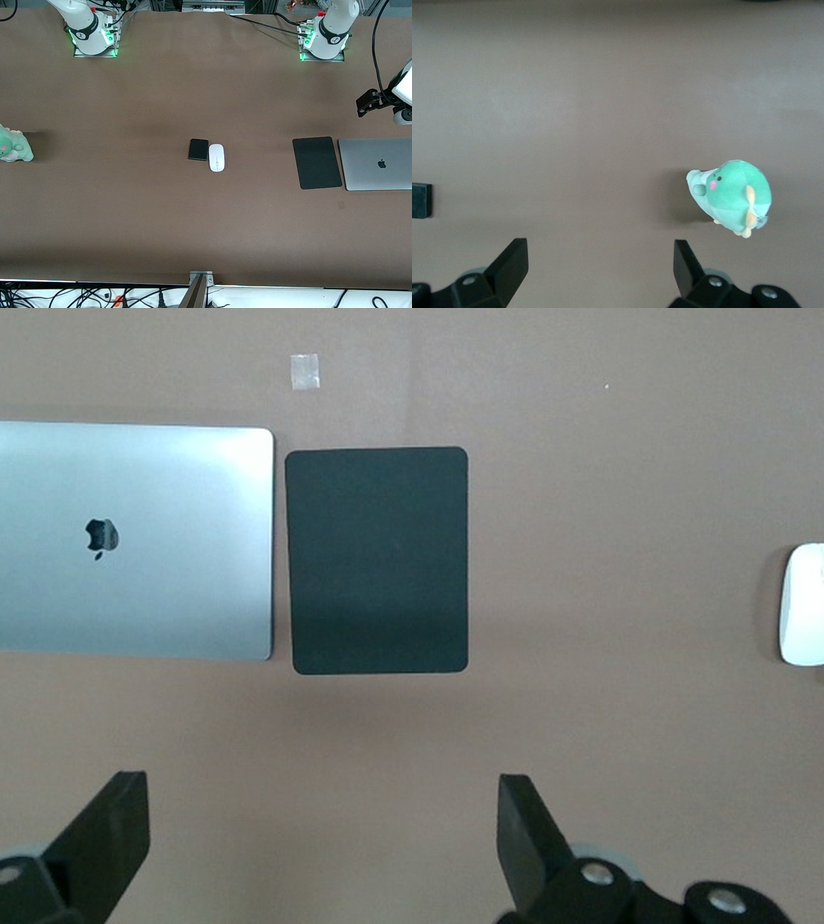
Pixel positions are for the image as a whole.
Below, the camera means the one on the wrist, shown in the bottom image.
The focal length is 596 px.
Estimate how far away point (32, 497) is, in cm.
53.4
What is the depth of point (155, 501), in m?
0.530
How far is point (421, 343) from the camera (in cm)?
51.6
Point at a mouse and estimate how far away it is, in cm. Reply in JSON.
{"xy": [813, 605], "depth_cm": 51.9}
